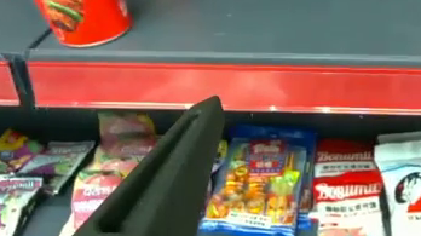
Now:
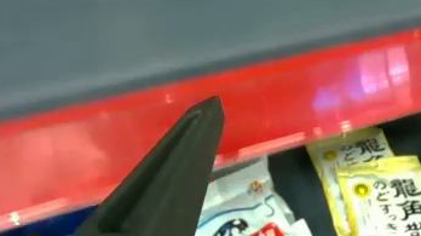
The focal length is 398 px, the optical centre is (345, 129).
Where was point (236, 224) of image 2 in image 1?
[420, 176]
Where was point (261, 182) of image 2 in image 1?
out of view
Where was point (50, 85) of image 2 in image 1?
out of view
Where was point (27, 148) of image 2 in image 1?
out of view
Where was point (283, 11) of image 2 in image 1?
out of view
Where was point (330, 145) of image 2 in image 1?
out of view
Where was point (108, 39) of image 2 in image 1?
out of view
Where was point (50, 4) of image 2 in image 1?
out of view
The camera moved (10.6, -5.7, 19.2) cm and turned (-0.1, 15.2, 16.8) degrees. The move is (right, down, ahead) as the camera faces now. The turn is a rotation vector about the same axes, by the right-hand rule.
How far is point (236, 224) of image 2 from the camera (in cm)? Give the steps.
In image 1: (420, 176)
Lens distortion: small
Corrected for the turn = (420, 176) rotated by (0.1, -15.2, -16.8) degrees = (325, 166)
Disparity in x = 325 - 236 = 89 px
Pixels from centre = 325 - 345 = -20 px
Depth = (focal length · move right - pixels from centre · move ahead) / disparity = (398 · 10.6 - (-20) · 19.2) / 89 = (4218.8 - (-384)) / 89 = 4602.8 / 89 = 51.7 cm
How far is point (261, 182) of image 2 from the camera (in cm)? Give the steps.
In image 1: out of view, so can't triangulate
Depth ≈ 56.0 cm
